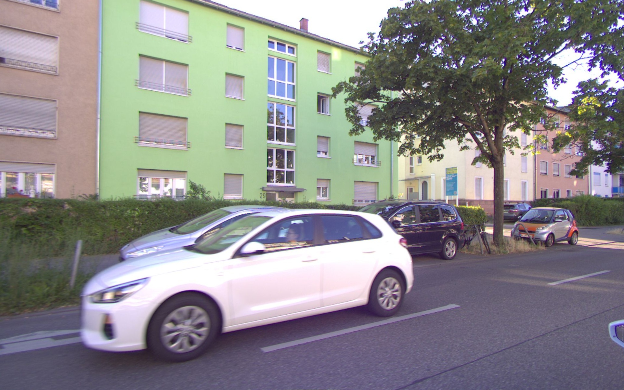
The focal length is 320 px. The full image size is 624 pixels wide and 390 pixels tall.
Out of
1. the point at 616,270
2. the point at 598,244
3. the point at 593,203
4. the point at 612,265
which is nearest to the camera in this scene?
the point at 616,270

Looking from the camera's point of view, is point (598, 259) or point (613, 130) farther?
point (613, 130)

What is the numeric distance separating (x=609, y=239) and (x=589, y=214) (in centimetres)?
1229

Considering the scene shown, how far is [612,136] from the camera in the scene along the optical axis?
19.1 metres

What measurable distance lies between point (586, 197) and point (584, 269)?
2242 cm

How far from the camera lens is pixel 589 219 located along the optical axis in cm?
2535

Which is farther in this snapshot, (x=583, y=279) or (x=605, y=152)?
(x=605, y=152)

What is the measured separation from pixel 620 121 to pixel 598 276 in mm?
18214

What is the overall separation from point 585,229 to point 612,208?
37.4ft

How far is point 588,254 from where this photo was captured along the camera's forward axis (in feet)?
33.7

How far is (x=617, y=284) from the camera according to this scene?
613 centimetres

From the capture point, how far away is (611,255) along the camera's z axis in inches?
393

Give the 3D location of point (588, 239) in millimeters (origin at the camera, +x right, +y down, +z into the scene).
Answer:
(12803, 1903, 14933)

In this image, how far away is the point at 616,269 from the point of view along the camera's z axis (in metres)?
7.59

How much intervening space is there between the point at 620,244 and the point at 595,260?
6373 millimetres

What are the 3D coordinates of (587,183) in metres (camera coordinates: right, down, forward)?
(36.25, -1.83, 42.54)

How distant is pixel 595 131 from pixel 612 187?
36.7 m

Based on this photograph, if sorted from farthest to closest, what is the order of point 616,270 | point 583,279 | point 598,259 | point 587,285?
point 598,259
point 616,270
point 583,279
point 587,285

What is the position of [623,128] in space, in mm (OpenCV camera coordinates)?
(18248, -3911, 18860)

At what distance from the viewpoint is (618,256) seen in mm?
9885

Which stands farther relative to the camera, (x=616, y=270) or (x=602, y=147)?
(x=602, y=147)

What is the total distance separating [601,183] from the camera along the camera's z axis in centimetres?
4511

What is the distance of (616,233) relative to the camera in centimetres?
1775
